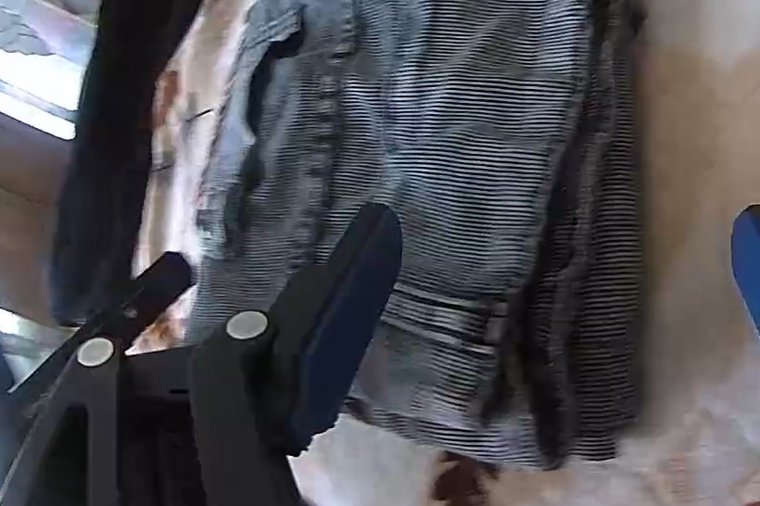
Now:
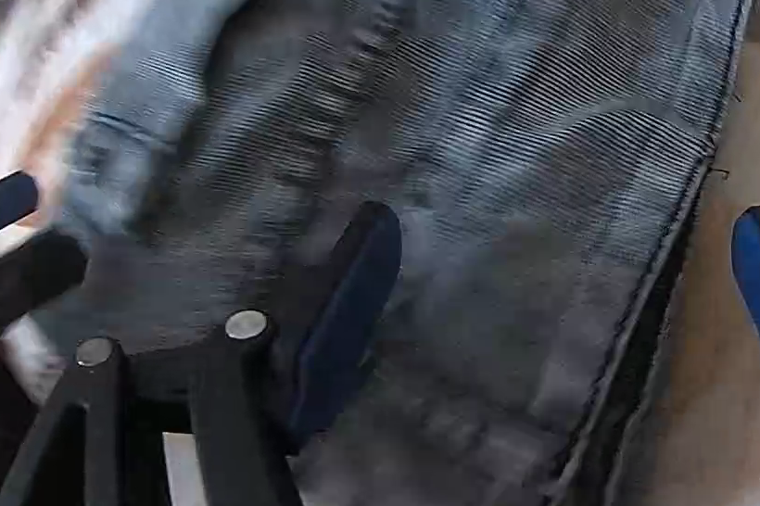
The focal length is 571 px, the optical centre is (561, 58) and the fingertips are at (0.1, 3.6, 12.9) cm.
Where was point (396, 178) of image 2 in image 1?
[375, 142]
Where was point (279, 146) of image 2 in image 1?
[303, 151]
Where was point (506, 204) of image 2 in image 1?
[440, 125]
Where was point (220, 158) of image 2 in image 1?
[271, 176]
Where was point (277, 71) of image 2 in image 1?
[290, 100]
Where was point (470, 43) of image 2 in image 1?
[393, 15]
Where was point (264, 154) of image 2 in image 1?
[295, 161]
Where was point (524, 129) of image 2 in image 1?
[440, 60]
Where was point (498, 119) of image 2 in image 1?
[420, 61]
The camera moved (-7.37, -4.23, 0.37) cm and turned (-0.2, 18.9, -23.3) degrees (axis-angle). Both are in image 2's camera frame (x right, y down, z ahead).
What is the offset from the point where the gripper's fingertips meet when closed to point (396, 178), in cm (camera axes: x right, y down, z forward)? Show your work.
In image 1: (375, 142)
Lens distortion: small
Without the rotation = (375, 142) rotated by (0.2, -18.9, 23.3) degrees = (114, 17)
Shift in x = 114 - 396 = -282 px
Pixels from centre = 114 - 561 = -447 px
Depth = (focal length * move right - pixels from centre * move ahead) / shift = (571 * (-7.37) - (-447) * 0.37) / (-282) = (-4208.27 - (-165.39)) / (-282) = -4042.88 / (-282) = 14.3 cm
Right of the camera: about -4.3 cm
Down from the camera: about 3.2 cm
Offset = (right, down, depth) - fingertips = (-4.3, 3.2, 14.3) - (0.1, 3.6, 12.9) = (-4.4, -0.4, 1.4) cm
If I closed now, would that point be between the fingertips? maybe
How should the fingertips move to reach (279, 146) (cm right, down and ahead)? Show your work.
In image 1: (303, 151)
Lens distortion: large, but it has little effect on this depth
Without the rotation = (303, 151) rotated by (0.2, -18.9, 23.3) degrees = (8, -10)
Shift in x = 8 - 279 = -271 px
Pixels from centre = 8 - 561 = -553 px
Depth = (focal length * move right - pixels from centre * move ahead) / shift = (571 * (-7.37) - (-553) * 0.37) / (-271) = (-4208.27 - (-204.61)) / (-271) = -4003.66 / (-271) = 14.8 cm
Right of the camera: about -8.1 cm
Down from the camera: about 2.5 cm
Offset = (right, down, depth) - fingertips = (-8.1, 2.5, 14.8) - (0.1, 3.6, 12.9) = (-8.2, -1.1, 1.9) cm
If I closed now, would that point be between the fingertips? no
